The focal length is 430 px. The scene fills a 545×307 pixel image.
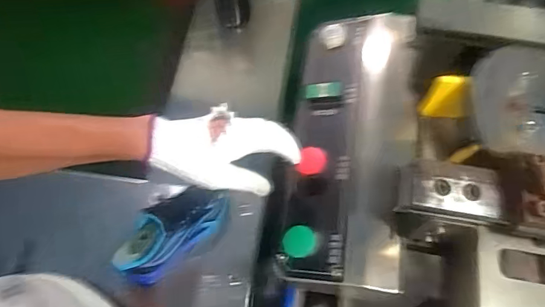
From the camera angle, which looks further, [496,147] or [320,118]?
[320,118]

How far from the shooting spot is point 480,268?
1.420ft

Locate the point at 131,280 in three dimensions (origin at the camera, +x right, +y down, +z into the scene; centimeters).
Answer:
(-24.7, 22.1, 75.9)

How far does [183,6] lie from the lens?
1032mm

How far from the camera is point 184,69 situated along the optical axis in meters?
1.09

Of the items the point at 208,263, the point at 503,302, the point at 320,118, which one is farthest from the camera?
the point at 208,263

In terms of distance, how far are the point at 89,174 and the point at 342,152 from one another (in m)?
0.53

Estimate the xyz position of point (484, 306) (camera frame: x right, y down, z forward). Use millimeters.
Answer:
(204, 147, 418)

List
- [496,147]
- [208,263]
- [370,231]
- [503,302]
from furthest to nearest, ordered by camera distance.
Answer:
[208,263] → [370,231] → [496,147] → [503,302]

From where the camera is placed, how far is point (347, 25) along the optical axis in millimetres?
676

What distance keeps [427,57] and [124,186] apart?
58.8cm

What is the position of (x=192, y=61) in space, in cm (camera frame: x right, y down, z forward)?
(-20.2, -23.0, 109.3)

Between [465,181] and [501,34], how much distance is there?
211 mm

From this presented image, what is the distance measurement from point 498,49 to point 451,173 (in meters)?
0.19

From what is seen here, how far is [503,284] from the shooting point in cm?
42.7

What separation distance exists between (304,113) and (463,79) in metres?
0.22

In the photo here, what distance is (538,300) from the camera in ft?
1.38

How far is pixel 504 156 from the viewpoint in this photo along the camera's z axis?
0.46m

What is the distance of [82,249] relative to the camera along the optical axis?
2.552ft

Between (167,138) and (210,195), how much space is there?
1.052ft

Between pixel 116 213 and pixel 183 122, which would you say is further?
pixel 116 213

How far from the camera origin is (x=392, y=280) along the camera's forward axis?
508mm
